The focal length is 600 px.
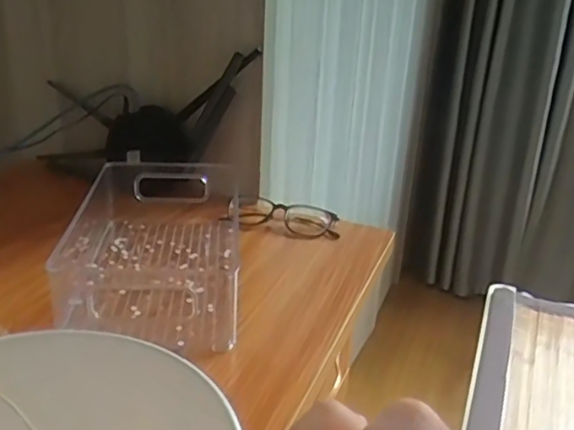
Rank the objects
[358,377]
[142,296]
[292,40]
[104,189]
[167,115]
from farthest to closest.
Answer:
[358,377]
[292,40]
[167,115]
[104,189]
[142,296]

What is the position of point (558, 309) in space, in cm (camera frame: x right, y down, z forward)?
(52.7, 18.5, 120.3)

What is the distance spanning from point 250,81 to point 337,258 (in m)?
0.26

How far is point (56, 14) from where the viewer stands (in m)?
0.80

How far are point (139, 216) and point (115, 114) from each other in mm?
172

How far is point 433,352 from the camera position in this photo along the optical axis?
1677 millimetres

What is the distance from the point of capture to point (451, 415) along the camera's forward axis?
1.64m

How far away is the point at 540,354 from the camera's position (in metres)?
1.05

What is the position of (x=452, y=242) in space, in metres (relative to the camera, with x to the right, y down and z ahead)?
(0.720, 0.120, 2.679)

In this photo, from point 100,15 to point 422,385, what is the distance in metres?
1.31

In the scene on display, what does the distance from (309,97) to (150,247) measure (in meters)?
0.44

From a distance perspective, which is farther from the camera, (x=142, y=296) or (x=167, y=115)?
(x=167, y=115)

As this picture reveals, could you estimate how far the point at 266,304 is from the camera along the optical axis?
0.57 m

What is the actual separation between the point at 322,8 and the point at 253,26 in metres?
0.23

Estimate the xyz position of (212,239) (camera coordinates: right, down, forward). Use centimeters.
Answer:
(-8.4, 2.8, 67.5)

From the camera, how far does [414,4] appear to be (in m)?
1.41

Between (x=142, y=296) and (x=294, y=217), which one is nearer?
(x=142, y=296)

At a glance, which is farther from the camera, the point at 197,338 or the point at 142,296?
the point at 142,296

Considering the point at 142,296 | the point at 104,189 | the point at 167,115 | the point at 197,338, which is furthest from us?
the point at 167,115

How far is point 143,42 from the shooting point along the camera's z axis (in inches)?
30.44

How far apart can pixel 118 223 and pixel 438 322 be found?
1.24 metres

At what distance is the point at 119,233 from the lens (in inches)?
26.39

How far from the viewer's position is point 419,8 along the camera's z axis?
1.45 m
